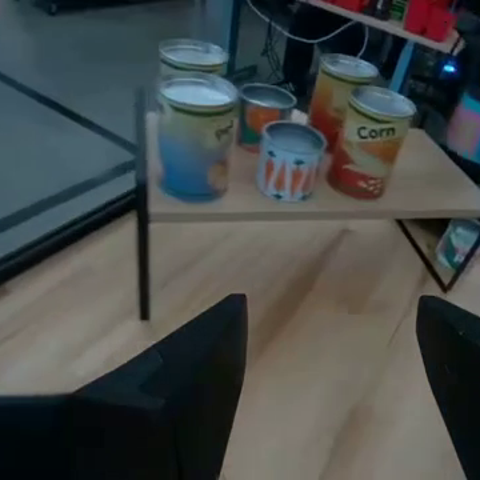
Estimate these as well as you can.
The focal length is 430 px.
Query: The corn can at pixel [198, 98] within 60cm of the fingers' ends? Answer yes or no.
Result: yes
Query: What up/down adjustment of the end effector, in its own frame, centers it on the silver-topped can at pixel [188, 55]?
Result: 8.6cm up
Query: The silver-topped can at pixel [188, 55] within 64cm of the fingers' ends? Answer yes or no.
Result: yes
